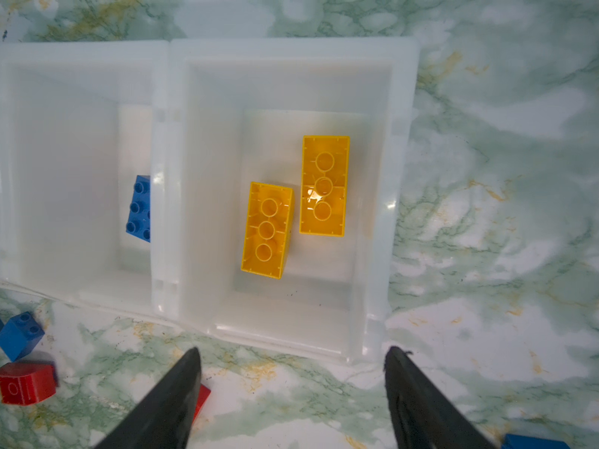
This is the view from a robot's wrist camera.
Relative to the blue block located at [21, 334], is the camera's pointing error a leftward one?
No.
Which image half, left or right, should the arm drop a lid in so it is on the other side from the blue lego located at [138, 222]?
Right.
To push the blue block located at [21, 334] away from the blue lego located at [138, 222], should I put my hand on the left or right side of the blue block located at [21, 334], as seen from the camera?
Right.
